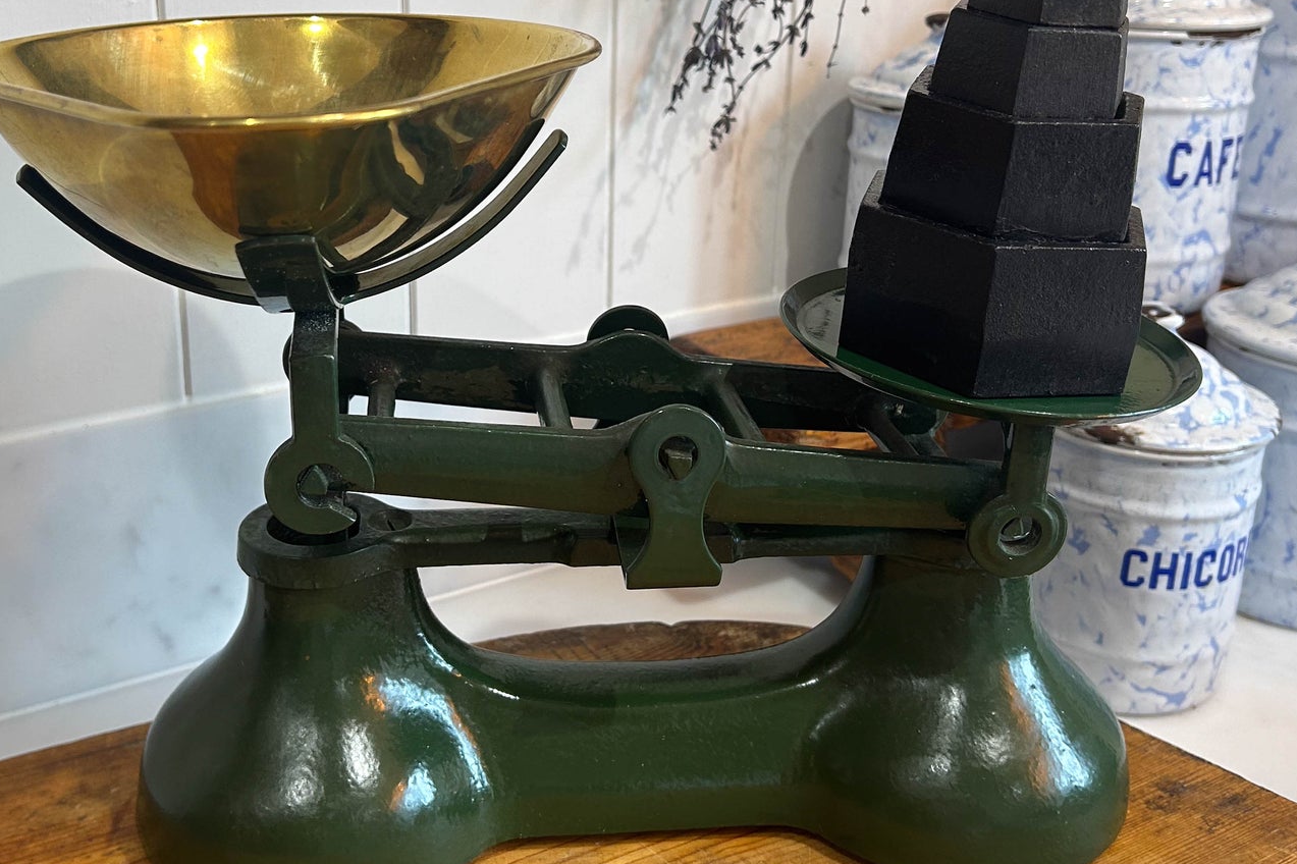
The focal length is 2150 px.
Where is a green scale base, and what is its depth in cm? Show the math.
Location: (615, 747)
Opposite edges: (148, 747), (1116, 731)
Span in pixels = √((1116 - 148)² + (747 - 731)²) = 968 px
Actual span ≈ 31.7 cm
Distance from the camera = focal length × actual span / span in pixels = 2150 × 31.7 / 968 = 70.4 cm
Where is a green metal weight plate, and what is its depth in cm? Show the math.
Location: (1139, 393)
Opposite edges: (790, 330), (1191, 393)
Span in pixels = √((1191 - 790)² + (393 - 330)²) = 406 px
Actual span ≈ 13.3 cm
Distance from the camera = focal length × actual span / span in pixels = 2150 × 13.3 / 406 = 70.4 cm
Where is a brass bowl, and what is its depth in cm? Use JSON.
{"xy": [274, 122], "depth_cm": 57.3}
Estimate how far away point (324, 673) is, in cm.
67.7
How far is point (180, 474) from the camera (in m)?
0.892
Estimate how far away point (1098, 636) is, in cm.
95.1
